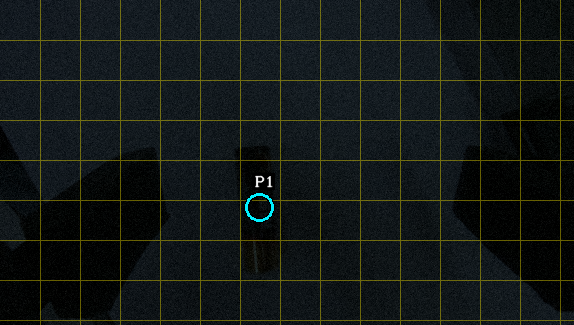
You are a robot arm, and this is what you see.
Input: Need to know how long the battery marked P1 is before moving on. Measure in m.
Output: 0.049 m
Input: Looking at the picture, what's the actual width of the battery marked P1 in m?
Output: 0.013 m
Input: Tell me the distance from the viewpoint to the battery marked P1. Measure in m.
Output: 0.112 m
